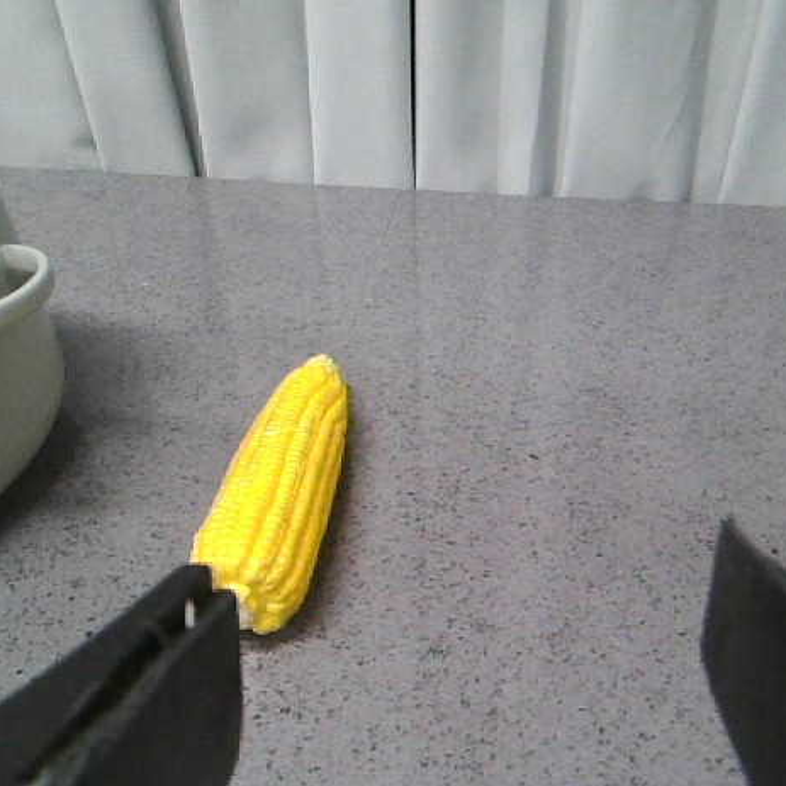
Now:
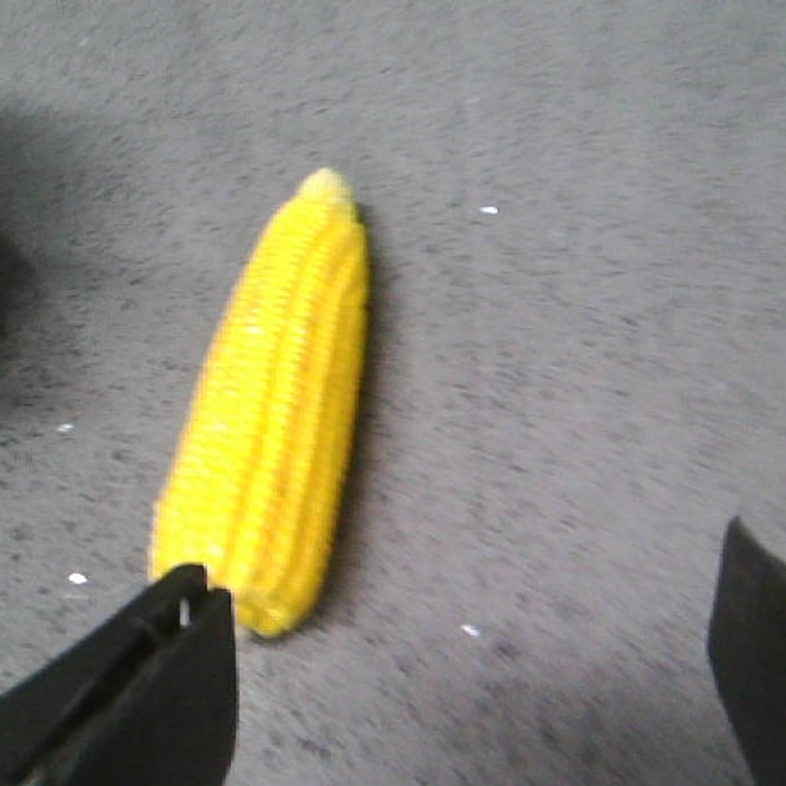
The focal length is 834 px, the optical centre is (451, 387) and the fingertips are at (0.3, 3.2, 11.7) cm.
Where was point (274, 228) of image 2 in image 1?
[287, 380]
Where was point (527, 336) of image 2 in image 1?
[461, 465]
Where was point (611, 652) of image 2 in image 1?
[514, 652]
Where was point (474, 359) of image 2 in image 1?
[422, 477]
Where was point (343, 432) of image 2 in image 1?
[328, 499]
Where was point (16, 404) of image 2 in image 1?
[78, 504]
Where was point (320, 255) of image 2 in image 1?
[318, 395]
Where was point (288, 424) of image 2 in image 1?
[292, 484]
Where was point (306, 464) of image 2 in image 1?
[303, 511]
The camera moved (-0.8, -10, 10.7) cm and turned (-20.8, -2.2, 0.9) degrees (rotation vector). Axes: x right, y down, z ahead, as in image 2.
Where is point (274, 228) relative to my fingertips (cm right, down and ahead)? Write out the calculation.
Same point in image 1: (287, 380)
Lens distortion: small
Without the rotation = (287, 380) rotated by (20.8, 2.2, -0.9) degrees = (307, 66)
Disparity in y = 66 - 228 = -162 px
Pixels from centre = 66 - 387 = -321 px
Depth = (focal length * move down - pixels from centre * move ahead) / disparity = (834 * (-10) - (-321) * 10.7) / (-162) = (-8340 - (-3434.7)) / (-162) = -4905.3 / (-162) = 30.3 cm
Right of the camera = (x - centre x) * depth / focal length = (274 - 451) * 30.3 / 834 = -6.4 cm
Down from the camera = (y - centre y) * depth / focal length = (228 - 387) * 30.3 / 834 = -5.8 cm
Offset = (right, down, depth) - fingertips = (-6.4, -5.8, 30.3) - (0.3, 3.2, 11.7) = (-6.7, -9.0, 18.6) cm
Between the fingers? no
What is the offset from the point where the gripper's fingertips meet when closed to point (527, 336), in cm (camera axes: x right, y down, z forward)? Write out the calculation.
Same point in image 1: (461, 465)
Lens distortion: small
Without the rotation = (461, 465) rotated by (20.8, 2.2, -0.9) degrees = (493, 156)
Disparity in y = 156 - 336 = -180 px
Pixels from centre = 156 - 387 = -231 px
Depth = (focal length * move down - pixels from centre * move ahead) / disparity = (834 * (-10) - (-231) * 10.7) / (-180) = (-8340 - (-2471.7)) / (-180) = -5868.3 / (-180) = 32.6 cm
Right of the camera = (x - centre x) * depth / focal length = (527 - 451) * 32.6 / 834 = 3.0 cm
Down from the camera = (y - centre y) * depth / focal length = (336 - 387) * 32.6 / 834 = -2.0 cm
Offset = (right, down, depth) - fingertips = (3.0, -2.0, 32.6) - (0.3, 3.2, 11.7) = (2.7, -5.2, 20.9) cm
Between the fingers? no
